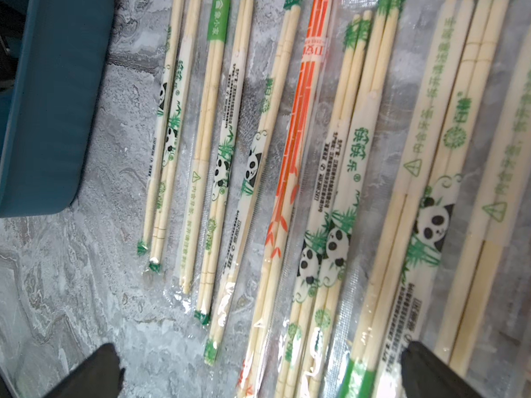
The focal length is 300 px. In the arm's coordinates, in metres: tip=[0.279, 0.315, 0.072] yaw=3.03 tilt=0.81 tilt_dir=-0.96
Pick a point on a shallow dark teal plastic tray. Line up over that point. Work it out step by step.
Shallow dark teal plastic tray: at (22, 137)
Going straight down, the gripper lands at: (334, 319)
Gap right in the image ≈ -0.225 m
Gap up in the image ≈ 0.103 m
Image right, in the arm's axes = (cos(yaw), sin(yaw)) = (cos(3.03), sin(3.03)) = (-0.994, 0.111)
Image up, in the arm's axes = (-sin(yaw), cos(yaw)) = (-0.111, -0.994)
Move = gap right * image right + gap up * image up = -0.225 * (-0.994, 0.111) + 0.103 * (-0.111, -0.994) = (0.212, -0.127) m
New position = tip + move = (0.279, 0.315) + (0.212, -0.127) = (0.491, 0.188) m
Distance to move = sqrt(0.212^2 + (-0.127)^2) = 0.247 m
Lined up to begin with (within 0.02 m)? 0.247 >= 0.02, so no
